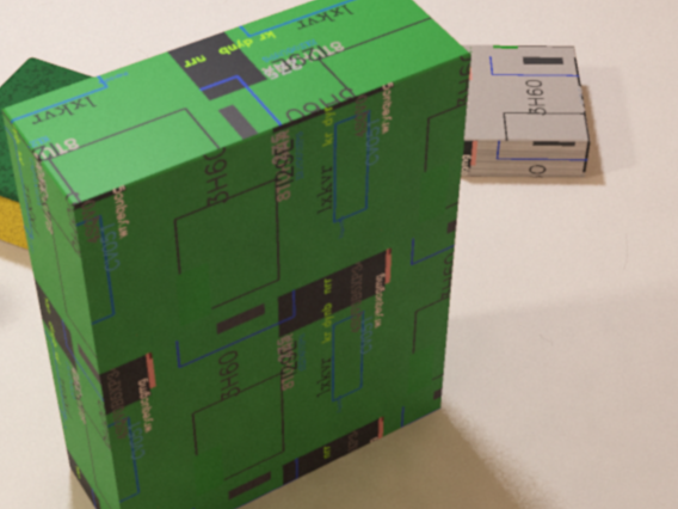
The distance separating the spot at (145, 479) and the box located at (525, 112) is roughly thirty-three centimetres.
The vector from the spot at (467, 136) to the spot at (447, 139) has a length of twenty-three centimetres.
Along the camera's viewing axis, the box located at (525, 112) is eighty-seven centimetres out.
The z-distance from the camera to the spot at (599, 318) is seventy-nine centimetres.
